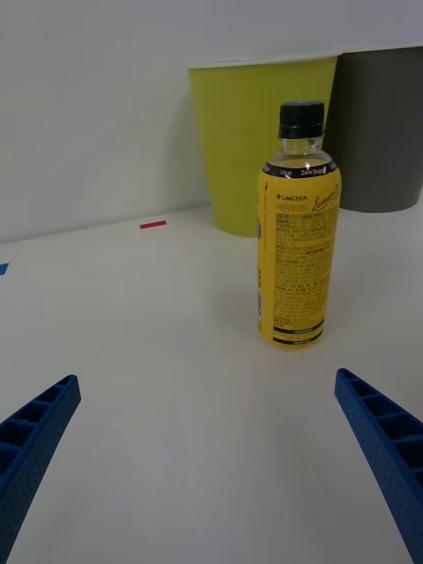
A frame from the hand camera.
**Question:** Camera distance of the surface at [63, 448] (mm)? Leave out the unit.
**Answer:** 257

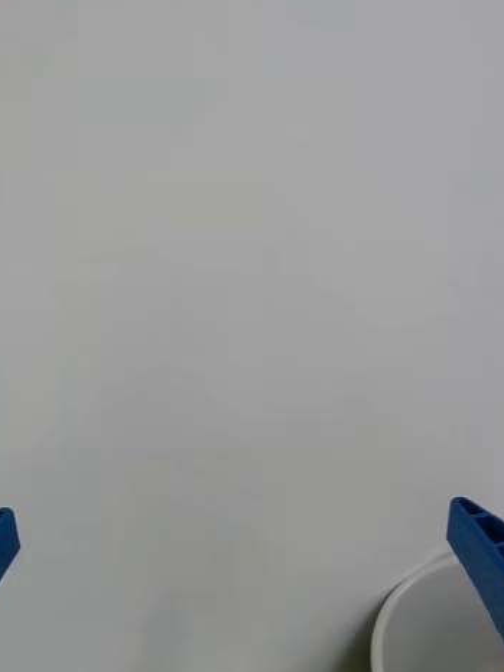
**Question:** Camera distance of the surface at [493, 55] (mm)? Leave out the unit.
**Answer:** 304

